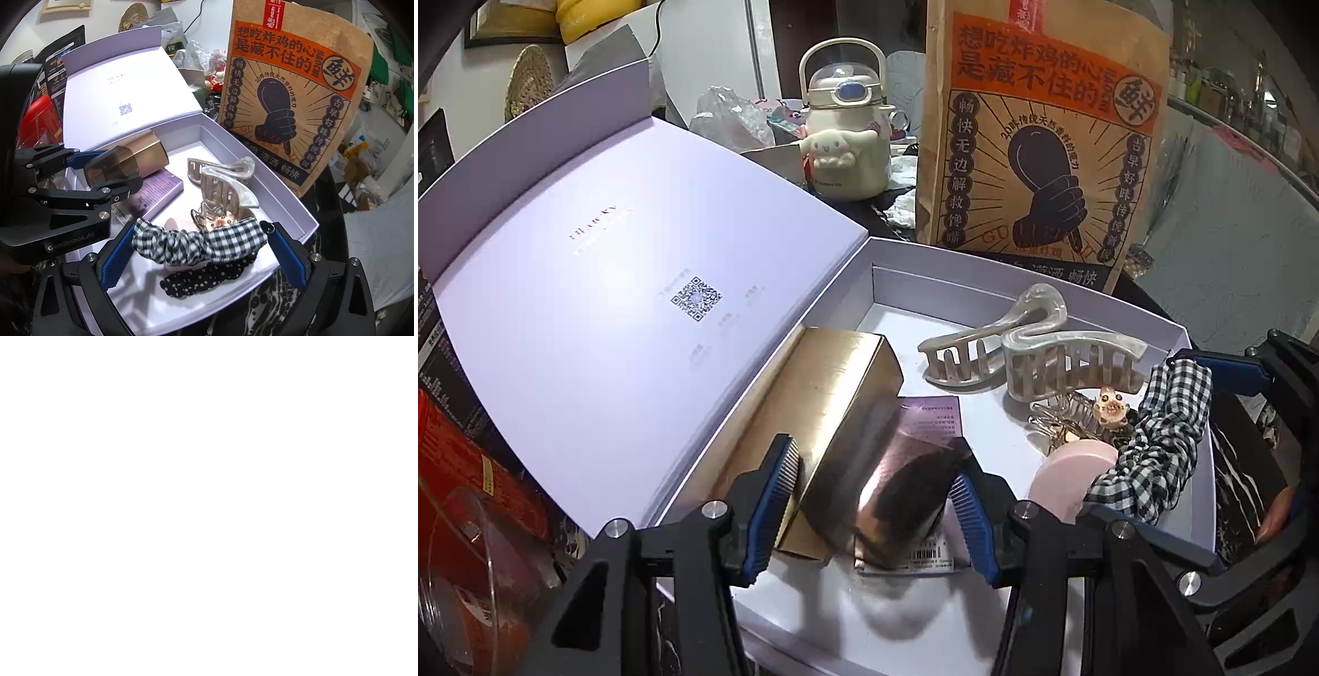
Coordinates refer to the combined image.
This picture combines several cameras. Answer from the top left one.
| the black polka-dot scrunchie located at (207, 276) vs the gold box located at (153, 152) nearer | The black polka-dot scrunchie |
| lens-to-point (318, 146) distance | 0.138 meters |
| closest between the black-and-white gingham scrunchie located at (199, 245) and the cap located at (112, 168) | The black-and-white gingham scrunchie |
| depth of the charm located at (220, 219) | 0.135 meters |
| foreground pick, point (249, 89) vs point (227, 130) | Point (249, 89) |
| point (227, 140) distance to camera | 0.202 meters |
